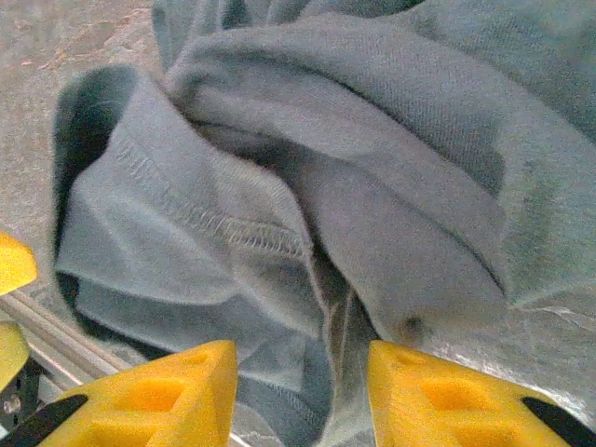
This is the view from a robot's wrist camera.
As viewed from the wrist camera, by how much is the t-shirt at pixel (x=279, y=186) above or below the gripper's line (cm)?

4.4 cm up relative to the gripper axis.

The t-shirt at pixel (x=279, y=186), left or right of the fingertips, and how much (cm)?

Should be 0.5 cm left.

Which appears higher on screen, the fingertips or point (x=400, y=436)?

The fingertips are higher in the photo.

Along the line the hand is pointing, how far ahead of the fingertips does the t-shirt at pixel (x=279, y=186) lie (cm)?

It's 0.7 cm.

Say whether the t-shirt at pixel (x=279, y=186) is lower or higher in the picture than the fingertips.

In the picture, the t-shirt at pixel (x=279, y=186) appears higher than the fingertips.

